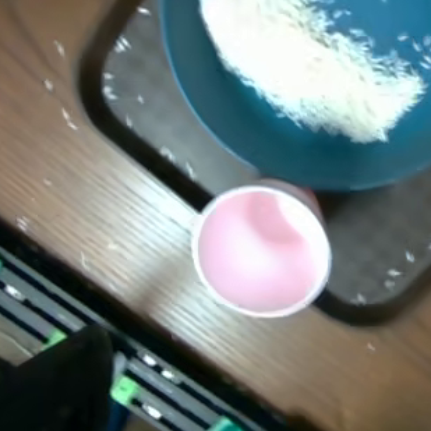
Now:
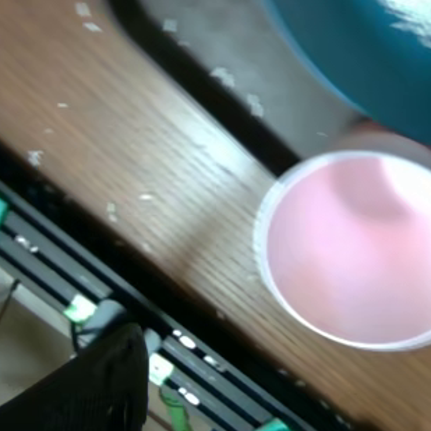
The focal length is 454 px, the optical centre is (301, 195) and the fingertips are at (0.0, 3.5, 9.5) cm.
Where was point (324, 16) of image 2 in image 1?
[231, 112]
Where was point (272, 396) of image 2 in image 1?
[219, 399]
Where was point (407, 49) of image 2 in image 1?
[285, 128]
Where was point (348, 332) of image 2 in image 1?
[256, 306]
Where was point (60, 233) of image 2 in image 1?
[45, 281]
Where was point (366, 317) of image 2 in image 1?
[268, 298]
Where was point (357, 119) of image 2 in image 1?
[261, 176]
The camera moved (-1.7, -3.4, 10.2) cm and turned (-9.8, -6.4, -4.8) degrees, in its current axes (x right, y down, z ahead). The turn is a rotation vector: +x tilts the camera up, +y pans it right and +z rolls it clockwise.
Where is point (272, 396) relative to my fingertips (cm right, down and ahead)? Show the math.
In image 1: (219, 399)
Lens distortion: small
Corrected for the turn = (219, 399) rotated by (9.8, 6.4, 4.8) degrees = (261, 304)
Disparity in y = 304 - 396 = -92 px
Pixels from centre = 304 - 195 = 109 px
Depth = (focal length * move down - pixels from centre * move ahead) / disparity = (454 * (-3.4) - 109 * 10.2) / (-92) = (-1543.6 - 1111.8) / (-92) = -2655.4 / (-92) = 28.9 cm
Right of the camera = (x - centre x) * depth / focal length = (272 - 301) * 28.9 / 454 = -1.8 cm
Down from the camera = (y - centre y) * depth / focal length = (396 - 195) * 28.9 / 454 = 12.8 cm
Offset = (right, down, depth) - fingertips = (-1.8, 12.8, 28.9) - (0.0, 3.5, 9.5) = (-1.8, 9.3, 19.4) cm
Between the fingers? no
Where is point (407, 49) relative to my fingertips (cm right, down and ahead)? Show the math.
In image 1: (285, 128)
Lens distortion: small
Corrected for the turn = (285, 128) rotated by (9.8, 6.4, 4.8) degrees = (346, 46)
Disparity in x = 346 - 407 = -61 px
Pixels from centre = 346 - 301 = 45 px
Depth = (focal length * move right - pixels from centre * move ahead) / disparity = (454 * (-1.7) - 45 * 10.2) / (-61) = (-771.8 - 459) / (-61) = -1230.8 / (-61) = 20.2 cm
Right of the camera = (x - centre x) * depth / focal length = (407 - 301) * 20.2 / 454 = 4.7 cm
Down from the camera = (y - centre y) * depth / focal length = (49 - 195) * 20.2 / 454 = -6.5 cm
Offset = (right, down, depth) - fingertips = (4.7, -6.5, 20.2) - (0.0, 3.5, 9.5) = (4.7, -10.0, 10.7) cm
Between the fingers? no
